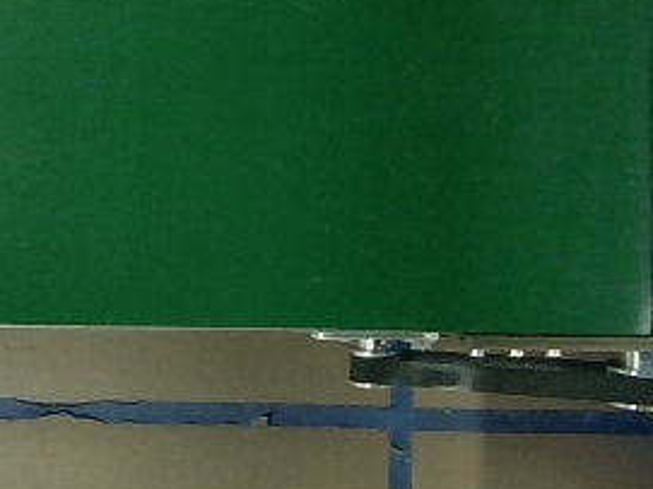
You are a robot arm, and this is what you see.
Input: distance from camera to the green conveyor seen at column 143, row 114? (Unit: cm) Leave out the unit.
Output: 40.8
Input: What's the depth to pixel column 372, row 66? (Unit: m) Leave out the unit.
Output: 0.405
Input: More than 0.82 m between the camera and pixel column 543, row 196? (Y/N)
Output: N.
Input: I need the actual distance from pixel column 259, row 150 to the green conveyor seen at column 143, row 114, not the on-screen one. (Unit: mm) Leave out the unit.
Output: 44
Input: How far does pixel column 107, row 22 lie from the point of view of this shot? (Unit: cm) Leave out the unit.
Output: 40.5
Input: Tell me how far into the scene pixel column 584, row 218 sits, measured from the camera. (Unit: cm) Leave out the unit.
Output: 40.7
